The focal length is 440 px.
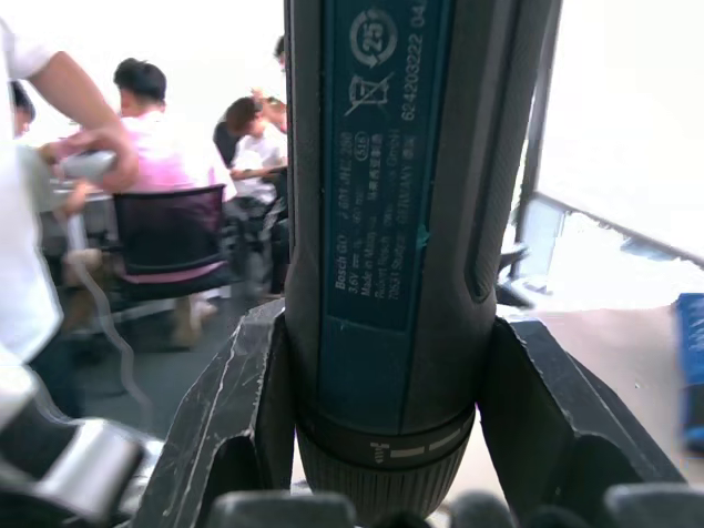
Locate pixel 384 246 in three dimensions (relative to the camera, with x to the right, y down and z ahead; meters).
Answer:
(0.005, -0.002, 0.062)

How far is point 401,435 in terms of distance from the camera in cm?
7.6

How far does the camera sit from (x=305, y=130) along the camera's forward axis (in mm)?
61

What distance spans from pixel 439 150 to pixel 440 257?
0.015 metres

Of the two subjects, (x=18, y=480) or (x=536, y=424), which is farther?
(x=18, y=480)

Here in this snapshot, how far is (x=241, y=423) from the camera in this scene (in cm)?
5.9

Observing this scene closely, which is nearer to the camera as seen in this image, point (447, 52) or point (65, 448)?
point (447, 52)

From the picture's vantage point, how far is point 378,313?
0.066 meters

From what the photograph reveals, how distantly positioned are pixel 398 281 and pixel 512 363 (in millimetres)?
27

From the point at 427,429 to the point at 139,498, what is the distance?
0.248m

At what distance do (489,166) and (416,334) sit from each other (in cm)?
2.7

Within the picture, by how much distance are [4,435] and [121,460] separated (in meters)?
0.063

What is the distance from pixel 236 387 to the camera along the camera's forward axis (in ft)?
0.209

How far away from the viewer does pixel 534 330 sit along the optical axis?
0.076 m

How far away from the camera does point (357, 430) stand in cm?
7.6

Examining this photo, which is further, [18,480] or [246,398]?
[18,480]

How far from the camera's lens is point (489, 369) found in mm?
82

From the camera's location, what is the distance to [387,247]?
0.062 meters

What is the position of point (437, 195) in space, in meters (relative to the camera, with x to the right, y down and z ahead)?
(0.012, -0.009, 0.059)

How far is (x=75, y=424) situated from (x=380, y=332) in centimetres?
28.1

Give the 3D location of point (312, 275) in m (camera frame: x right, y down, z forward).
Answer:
(-0.006, 0.002, 0.067)
